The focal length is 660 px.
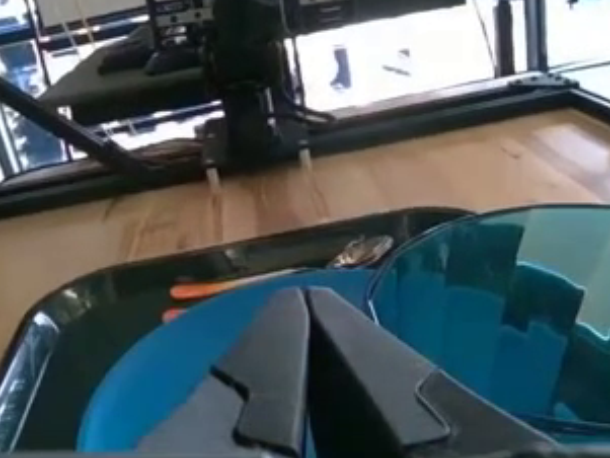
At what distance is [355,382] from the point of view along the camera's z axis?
0.242 feet

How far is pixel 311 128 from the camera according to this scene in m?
0.798

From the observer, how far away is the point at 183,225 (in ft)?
2.142

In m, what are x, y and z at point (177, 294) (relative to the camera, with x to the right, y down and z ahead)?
(-0.100, 0.051, 0.508)

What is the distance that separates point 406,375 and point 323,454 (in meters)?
0.023

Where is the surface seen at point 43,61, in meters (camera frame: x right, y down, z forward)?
(-1.356, -0.866, 3.265)

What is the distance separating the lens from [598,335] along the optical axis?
17.7cm

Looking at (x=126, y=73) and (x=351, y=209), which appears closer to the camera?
(x=351, y=209)

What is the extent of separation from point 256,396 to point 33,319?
1.459 ft

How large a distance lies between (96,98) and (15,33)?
2.637 meters

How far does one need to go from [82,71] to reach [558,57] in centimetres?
298.6

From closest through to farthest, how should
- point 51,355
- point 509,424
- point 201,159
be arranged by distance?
point 509,424 → point 51,355 → point 201,159

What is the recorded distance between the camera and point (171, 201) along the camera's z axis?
0.721m

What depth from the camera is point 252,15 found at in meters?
0.530

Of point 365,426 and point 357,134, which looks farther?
point 357,134

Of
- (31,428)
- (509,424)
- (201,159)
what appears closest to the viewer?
(509,424)

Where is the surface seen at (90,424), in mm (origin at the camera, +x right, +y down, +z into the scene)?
(-108, 98, 325)

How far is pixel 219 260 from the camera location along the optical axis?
528mm

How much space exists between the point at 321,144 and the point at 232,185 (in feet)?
0.399

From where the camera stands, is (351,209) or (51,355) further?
(351,209)

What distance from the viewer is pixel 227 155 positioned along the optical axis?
76.2 centimetres

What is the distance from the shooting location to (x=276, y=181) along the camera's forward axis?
2.391ft

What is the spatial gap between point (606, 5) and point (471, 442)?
393.8 centimetres
